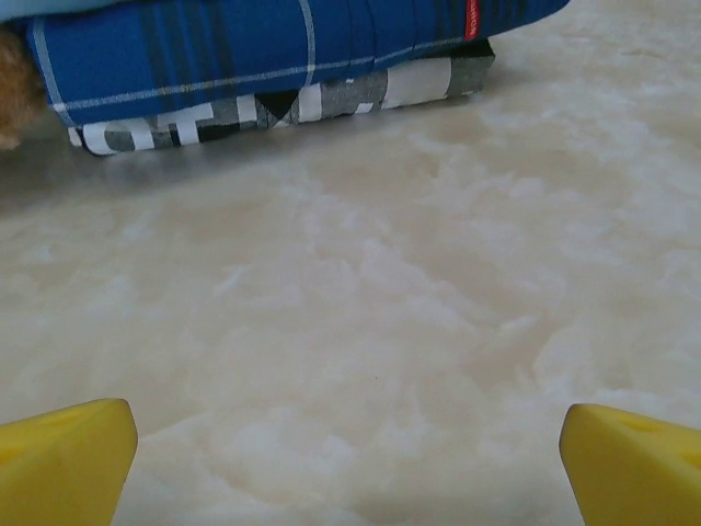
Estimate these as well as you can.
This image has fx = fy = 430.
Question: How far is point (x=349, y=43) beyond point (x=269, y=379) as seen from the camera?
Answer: 0.049 m

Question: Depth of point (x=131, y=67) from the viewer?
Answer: 0.171 m

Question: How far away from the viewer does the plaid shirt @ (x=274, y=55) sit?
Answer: 0.191 m

